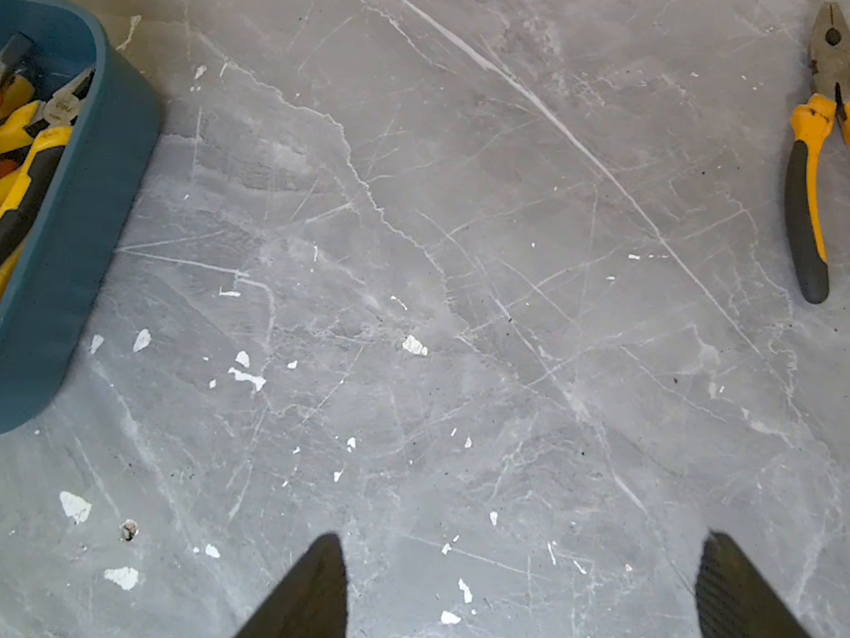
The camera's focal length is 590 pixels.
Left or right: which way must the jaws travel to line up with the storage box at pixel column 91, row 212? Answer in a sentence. Relative to my fingers, the storage box at pixel column 91, row 212 is on my left.
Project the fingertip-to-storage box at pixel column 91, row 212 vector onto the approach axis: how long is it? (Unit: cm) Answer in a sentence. Depth-wise, along the approach, the storage box at pixel column 91, row 212 lies in front of the fingers by 25 centimetres.
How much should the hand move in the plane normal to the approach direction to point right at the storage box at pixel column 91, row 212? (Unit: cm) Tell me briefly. It's 25 centimetres to the left and 6 centimetres down.
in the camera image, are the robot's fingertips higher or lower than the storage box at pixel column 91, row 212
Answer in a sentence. The robot's fingertips are lower in the camera image.
